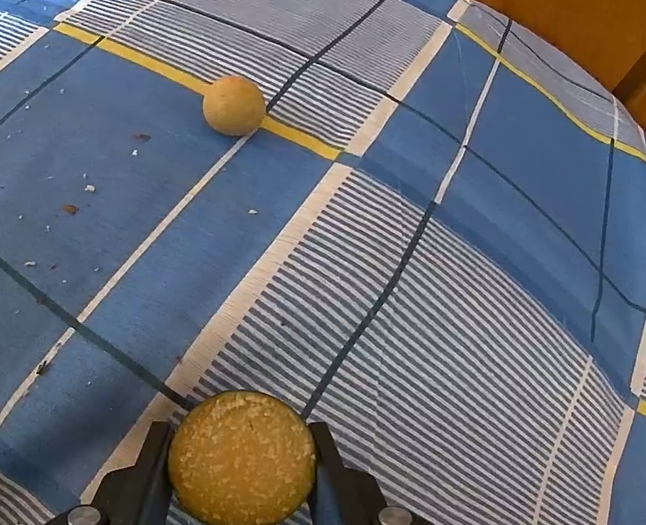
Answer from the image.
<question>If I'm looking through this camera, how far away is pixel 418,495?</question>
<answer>12.2 centimetres</answer>
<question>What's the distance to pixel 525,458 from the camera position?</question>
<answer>13.9 centimetres</answer>
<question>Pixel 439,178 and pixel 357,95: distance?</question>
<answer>5.2 centimetres</answer>
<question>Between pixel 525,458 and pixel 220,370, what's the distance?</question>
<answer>11.6 centimetres</answer>
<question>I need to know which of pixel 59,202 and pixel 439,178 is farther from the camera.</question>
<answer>pixel 439,178</answer>
